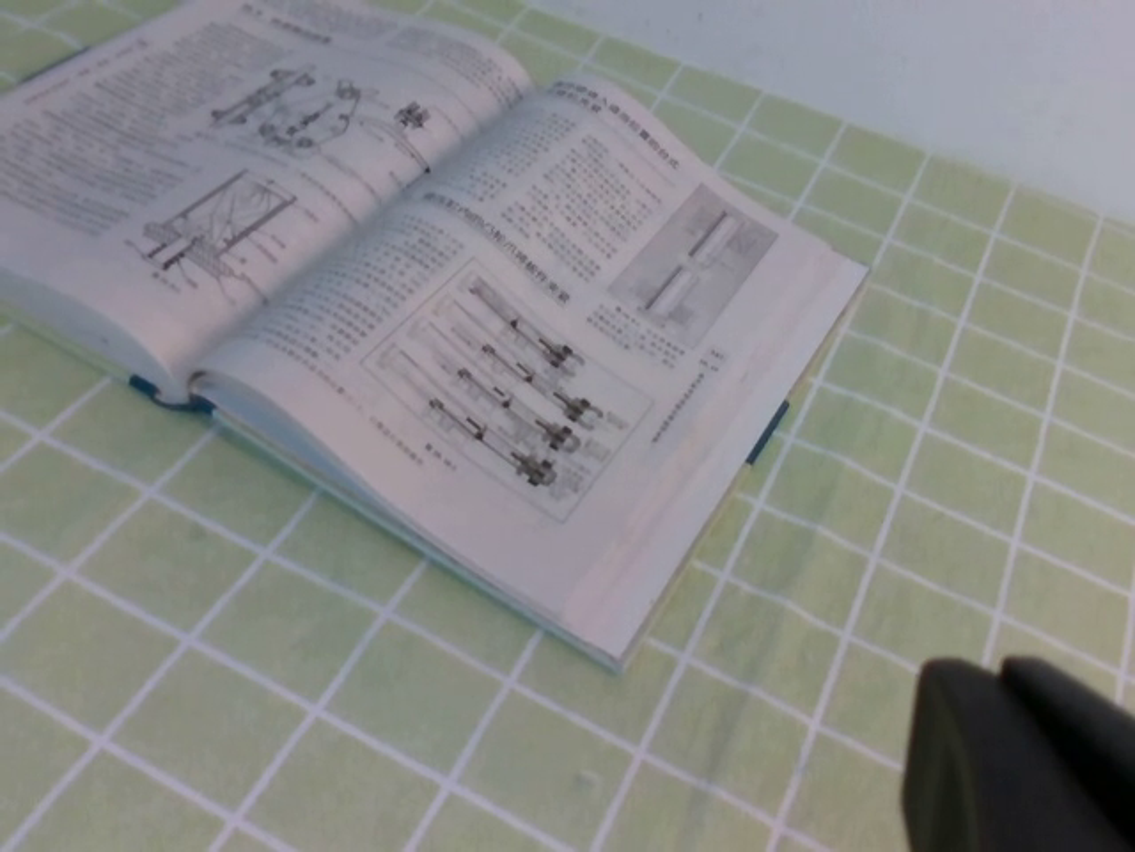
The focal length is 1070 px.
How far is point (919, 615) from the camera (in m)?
0.401
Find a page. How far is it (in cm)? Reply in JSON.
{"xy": [554, 332], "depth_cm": 44.1}
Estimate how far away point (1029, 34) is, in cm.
53.4
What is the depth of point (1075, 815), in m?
0.086
